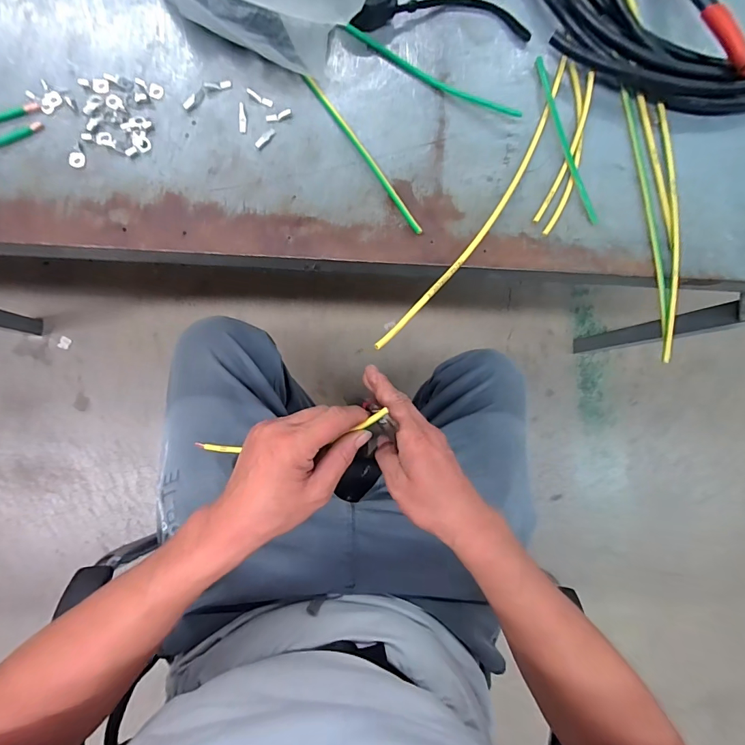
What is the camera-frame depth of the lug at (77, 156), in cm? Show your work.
Edges: (77, 143), (77, 169)
True size parallel to the image plane ~ 2.6 cm
Apparent size = 169 - 143 = 26 px
Focal length ~ 390 px
Depth = focal length * true size / apparent size = 390 * 2.6 / 26 = 39.0 cm
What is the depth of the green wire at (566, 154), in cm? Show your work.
Edges: (543, 60), (543, 231)
True size parallel to the image plane ~ 19.0 cm
Apparent size = 231 - 60 = 171 px
Depth = focal length * true size / apparent size = 390 * 19.0 / 171 = 43.3 cm
